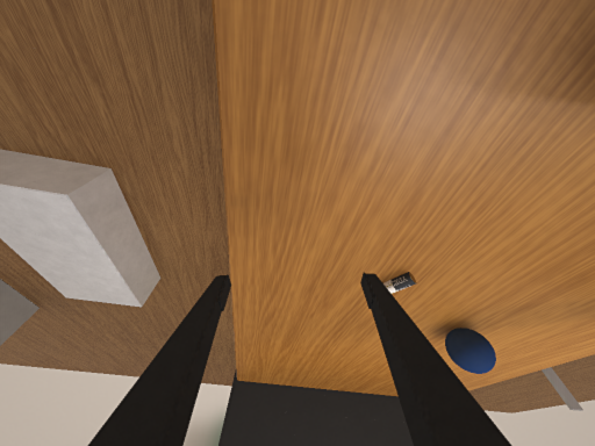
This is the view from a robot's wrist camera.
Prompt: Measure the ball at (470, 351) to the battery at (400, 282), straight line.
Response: 168 mm.

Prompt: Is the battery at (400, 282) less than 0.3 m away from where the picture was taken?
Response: Yes.

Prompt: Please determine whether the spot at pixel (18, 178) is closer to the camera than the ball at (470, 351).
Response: No.

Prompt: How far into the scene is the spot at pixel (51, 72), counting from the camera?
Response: 647 mm.

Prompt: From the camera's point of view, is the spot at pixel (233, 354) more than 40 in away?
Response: Yes.

